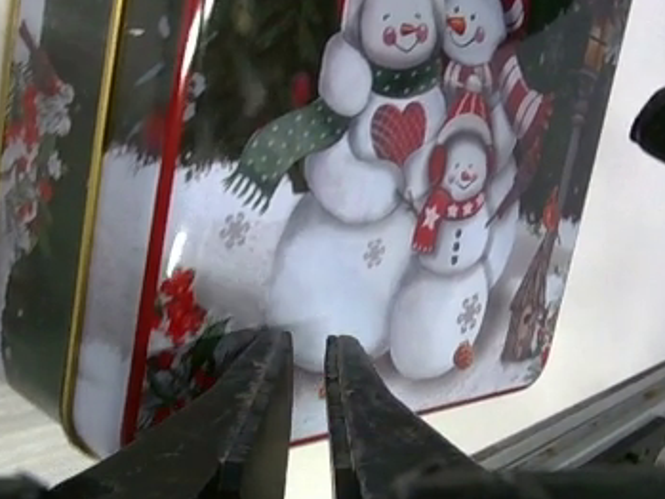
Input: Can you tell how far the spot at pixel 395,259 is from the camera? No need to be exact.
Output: 17cm.
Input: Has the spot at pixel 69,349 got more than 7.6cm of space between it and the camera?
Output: Yes.
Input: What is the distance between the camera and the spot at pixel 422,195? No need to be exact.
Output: 17cm.
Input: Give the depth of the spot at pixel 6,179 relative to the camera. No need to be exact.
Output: 16cm.
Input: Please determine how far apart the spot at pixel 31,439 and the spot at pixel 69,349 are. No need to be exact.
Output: 6cm.
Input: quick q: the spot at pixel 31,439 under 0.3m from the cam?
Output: Yes.
